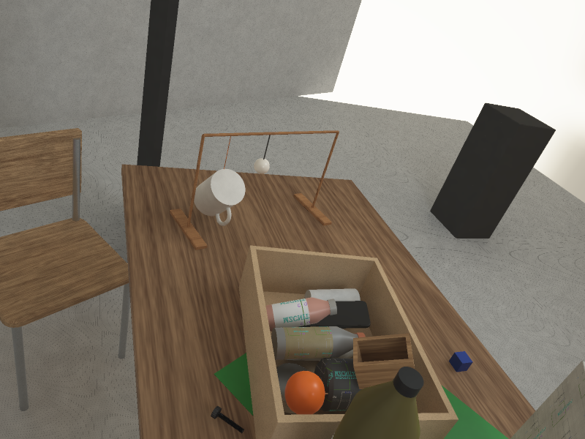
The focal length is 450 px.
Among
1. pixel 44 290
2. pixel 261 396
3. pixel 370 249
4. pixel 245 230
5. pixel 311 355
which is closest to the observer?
pixel 261 396

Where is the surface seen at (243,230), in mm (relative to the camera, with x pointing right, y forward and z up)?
(-131, 1199, -30)

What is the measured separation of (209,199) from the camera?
108.1cm

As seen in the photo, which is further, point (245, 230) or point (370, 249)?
point (370, 249)

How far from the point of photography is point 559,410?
0.63 m

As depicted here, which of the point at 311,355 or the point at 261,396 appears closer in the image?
the point at 261,396

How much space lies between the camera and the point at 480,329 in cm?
265.1

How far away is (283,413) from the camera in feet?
2.12

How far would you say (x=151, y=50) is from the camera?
2.04 meters

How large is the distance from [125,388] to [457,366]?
1.33m

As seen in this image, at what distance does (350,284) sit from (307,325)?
0.20m

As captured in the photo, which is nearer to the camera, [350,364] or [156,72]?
[350,364]

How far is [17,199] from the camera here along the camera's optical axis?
5.186 feet

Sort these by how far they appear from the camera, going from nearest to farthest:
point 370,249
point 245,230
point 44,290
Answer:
point 245,230
point 370,249
point 44,290

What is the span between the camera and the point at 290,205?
137.3cm

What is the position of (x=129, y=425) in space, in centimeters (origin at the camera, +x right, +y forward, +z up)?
(-59.7, 165.6, -75.5)

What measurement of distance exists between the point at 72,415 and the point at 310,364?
1.19 m

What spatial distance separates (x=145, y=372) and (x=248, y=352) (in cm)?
18.7

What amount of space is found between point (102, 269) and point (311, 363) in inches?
40.83

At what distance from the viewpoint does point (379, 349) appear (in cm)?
78.0

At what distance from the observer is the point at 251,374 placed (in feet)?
2.67

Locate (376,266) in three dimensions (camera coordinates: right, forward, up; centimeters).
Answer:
(18.9, 101.2, -10.6)

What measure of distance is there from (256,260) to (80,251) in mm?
1037
